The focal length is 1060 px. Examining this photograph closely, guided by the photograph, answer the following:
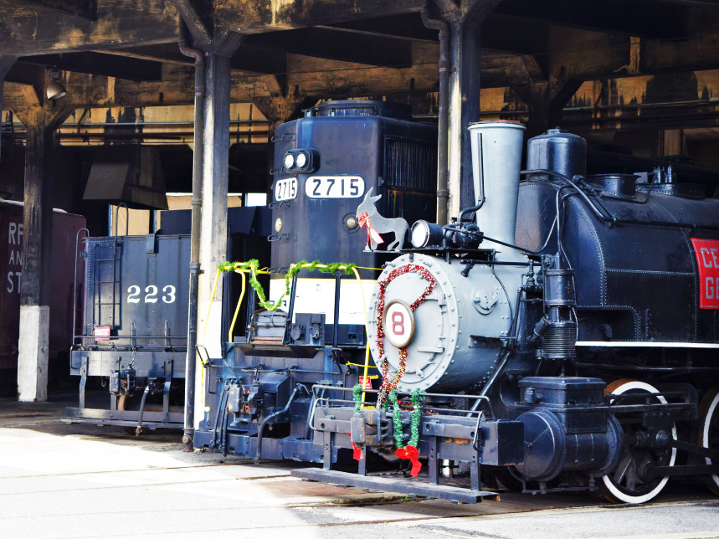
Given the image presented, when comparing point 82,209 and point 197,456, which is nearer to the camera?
point 197,456

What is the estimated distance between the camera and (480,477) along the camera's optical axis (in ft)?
28.7

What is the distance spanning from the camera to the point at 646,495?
9.12m

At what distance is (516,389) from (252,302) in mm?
4178

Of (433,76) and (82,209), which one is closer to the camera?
(433,76)

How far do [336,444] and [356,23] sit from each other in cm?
763

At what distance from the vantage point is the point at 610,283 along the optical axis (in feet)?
29.3

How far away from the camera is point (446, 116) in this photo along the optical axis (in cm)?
1120

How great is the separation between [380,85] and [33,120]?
6.54m

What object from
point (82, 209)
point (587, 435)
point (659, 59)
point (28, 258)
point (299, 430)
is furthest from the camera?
point (82, 209)

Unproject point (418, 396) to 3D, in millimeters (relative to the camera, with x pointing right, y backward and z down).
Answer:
(467, -8477, 1011)

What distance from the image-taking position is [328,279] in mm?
10969

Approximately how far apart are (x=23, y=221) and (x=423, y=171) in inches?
415

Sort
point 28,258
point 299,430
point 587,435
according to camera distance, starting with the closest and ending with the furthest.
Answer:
1. point 587,435
2. point 299,430
3. point 28,258

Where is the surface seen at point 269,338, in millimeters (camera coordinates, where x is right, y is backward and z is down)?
(-908, -10665, 693)

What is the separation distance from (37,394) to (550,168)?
12.6 metres

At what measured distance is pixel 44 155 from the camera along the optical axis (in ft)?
62.5

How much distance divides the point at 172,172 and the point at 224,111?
49.7 feet

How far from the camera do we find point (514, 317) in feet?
28.3

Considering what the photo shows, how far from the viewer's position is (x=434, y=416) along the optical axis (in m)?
8.24

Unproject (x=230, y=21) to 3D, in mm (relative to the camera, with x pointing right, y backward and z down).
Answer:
(-1572, -12930, -3027)

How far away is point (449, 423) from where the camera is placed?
319 inches
